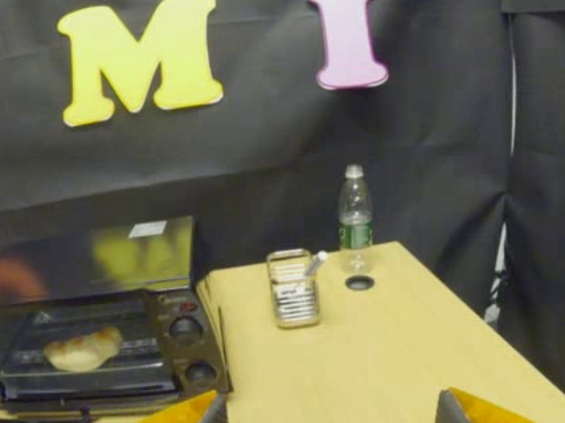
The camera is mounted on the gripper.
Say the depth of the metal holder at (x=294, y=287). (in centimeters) About 68.4 centimeters from the camera.
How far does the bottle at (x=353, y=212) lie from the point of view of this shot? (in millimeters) The camera is 800 millimeters from the bottle at (x=353, y=212).
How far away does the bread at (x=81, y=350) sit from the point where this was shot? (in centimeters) Its depth is about 46.5 centimeters.
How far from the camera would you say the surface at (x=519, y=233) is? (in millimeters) Approximately 1018 millimeters.
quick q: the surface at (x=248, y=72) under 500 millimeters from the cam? no
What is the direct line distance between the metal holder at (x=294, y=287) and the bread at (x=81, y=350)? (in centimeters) About 35.8 centimeters.
